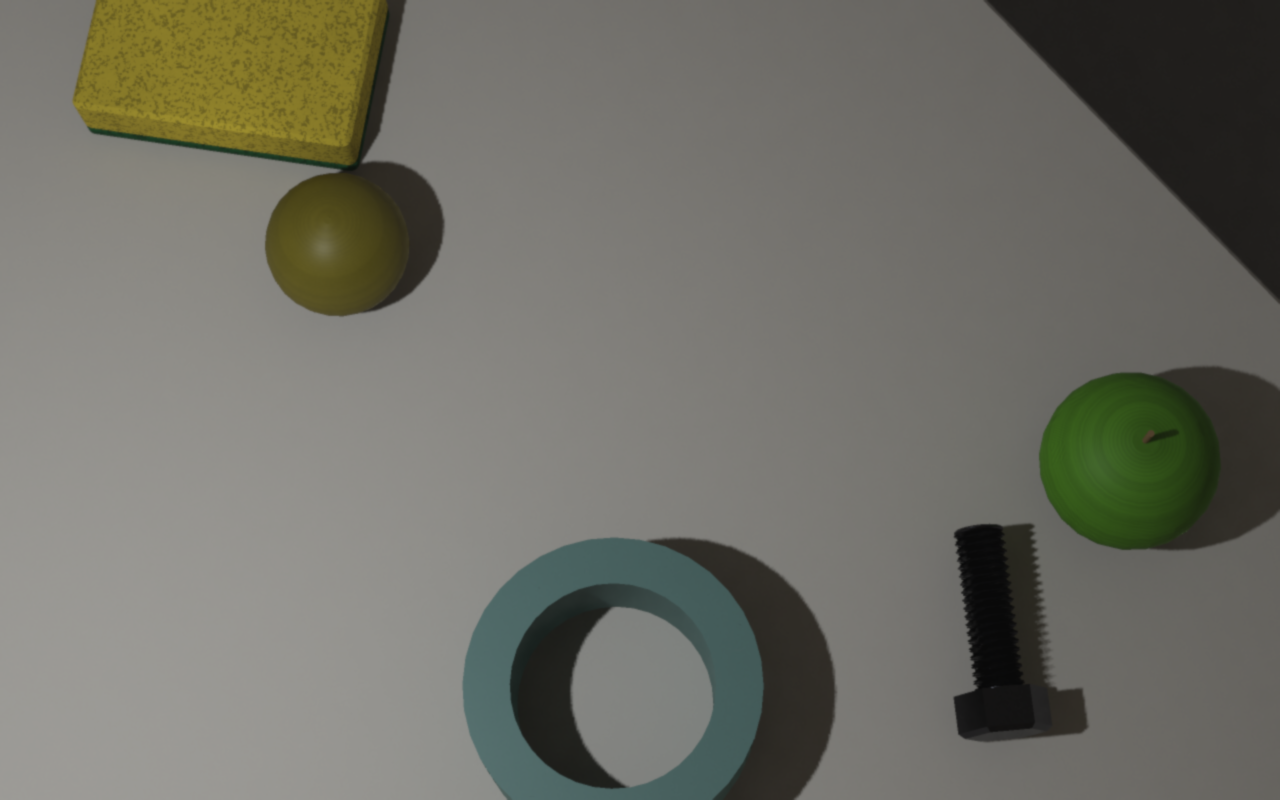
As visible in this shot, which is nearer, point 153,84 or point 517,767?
point 517,767

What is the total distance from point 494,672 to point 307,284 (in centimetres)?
17.0

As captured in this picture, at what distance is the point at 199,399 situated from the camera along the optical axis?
3.123 ft

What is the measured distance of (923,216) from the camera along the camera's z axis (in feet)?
3.183

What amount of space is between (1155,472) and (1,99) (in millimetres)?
494

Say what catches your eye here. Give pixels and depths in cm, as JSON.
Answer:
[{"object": "bolt", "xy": [994, 646], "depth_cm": 90.0}]

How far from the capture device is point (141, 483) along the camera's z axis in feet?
3.093

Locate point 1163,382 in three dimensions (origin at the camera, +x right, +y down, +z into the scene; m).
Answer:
(0.198, -0.007, 0.897)

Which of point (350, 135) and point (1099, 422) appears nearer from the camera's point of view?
point (1099, 422)

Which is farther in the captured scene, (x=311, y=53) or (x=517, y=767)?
(x=311, y=53)

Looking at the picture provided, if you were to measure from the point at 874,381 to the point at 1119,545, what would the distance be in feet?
0.394

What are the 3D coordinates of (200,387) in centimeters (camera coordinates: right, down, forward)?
(-17.7, -0.5, 95.3)

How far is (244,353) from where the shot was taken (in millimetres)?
957

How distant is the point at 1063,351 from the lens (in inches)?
37.56

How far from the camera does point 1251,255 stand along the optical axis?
1727mm

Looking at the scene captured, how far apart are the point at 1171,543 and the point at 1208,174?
81.7cm

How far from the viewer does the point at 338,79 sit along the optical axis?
3.136ft

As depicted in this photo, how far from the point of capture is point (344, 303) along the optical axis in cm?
92.5
